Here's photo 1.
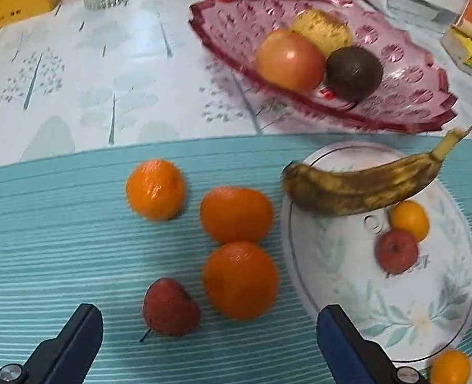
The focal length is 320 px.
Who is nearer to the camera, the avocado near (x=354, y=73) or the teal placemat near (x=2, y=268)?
The teal placemat.
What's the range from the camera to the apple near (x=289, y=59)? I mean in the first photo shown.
0.259 metres.
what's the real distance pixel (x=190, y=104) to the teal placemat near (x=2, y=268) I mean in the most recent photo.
0.215 metres.
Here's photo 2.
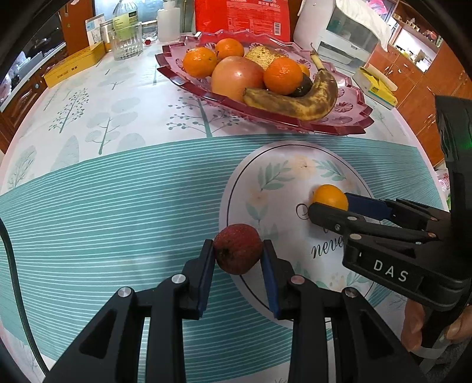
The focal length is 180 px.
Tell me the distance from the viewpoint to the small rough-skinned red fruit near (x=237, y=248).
0.104 metres.
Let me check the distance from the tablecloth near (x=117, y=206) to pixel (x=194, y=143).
0.098 metres.
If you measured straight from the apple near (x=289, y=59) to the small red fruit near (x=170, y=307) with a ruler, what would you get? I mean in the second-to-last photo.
0.219 metres.
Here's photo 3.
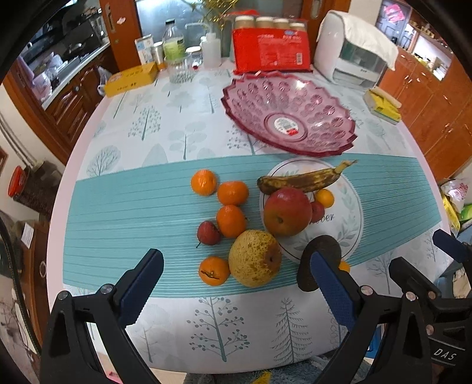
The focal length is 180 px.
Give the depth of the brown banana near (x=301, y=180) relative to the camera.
0.269 metres.
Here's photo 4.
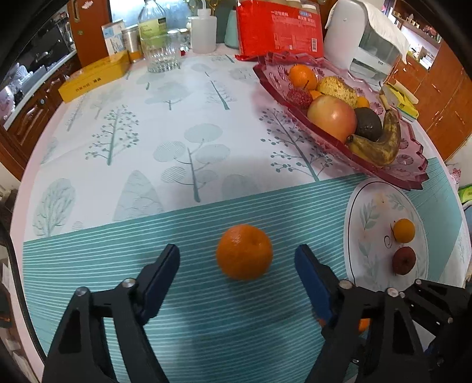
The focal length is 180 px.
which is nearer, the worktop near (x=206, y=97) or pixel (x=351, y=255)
Pixel (x=351, y=255).
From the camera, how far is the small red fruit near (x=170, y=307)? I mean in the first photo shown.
0.159 metres.
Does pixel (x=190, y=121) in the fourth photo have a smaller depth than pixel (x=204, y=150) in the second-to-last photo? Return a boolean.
True
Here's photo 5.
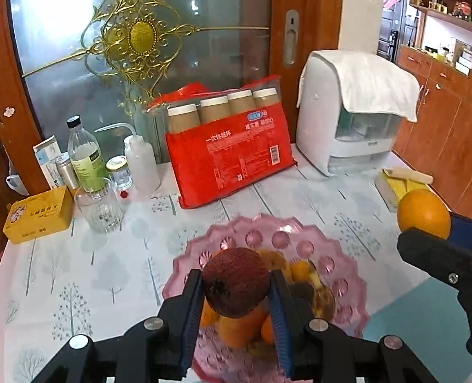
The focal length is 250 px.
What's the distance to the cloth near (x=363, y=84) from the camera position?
0.432 metres.
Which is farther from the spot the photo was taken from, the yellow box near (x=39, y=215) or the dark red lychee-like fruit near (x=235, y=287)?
The yellow box.
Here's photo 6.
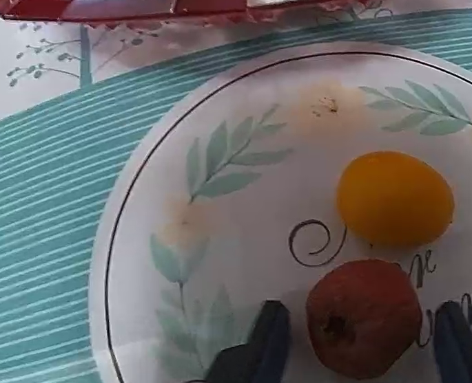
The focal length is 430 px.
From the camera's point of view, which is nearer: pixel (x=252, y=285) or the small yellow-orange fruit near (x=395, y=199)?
The small yellow-orange fruit near (x=395, y=199).
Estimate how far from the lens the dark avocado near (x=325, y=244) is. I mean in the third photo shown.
0.215 metres.
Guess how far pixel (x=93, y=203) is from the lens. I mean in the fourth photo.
0.152 metres.
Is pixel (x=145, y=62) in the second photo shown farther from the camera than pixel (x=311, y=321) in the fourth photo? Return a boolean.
True
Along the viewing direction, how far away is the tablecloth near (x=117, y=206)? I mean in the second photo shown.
0.140 metres.
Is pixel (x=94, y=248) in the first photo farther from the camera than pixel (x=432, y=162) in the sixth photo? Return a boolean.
True
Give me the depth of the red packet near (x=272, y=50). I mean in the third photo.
0.402 metres.
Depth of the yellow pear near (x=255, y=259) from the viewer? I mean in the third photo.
0.194 metres.
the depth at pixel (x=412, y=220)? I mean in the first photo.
0.216 metres.
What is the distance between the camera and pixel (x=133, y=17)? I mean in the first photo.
0.390 metres.
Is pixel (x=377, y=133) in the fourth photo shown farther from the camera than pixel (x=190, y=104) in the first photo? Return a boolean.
False
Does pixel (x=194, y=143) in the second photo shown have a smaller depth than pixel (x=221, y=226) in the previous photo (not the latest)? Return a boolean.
True
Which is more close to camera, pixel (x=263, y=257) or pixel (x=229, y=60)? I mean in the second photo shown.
Pixel (x=263, y=257).
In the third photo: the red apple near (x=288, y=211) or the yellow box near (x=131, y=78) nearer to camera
The red apple.
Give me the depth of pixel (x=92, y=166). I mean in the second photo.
0.150 metres.
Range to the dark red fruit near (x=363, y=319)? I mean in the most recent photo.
0.099 metres.
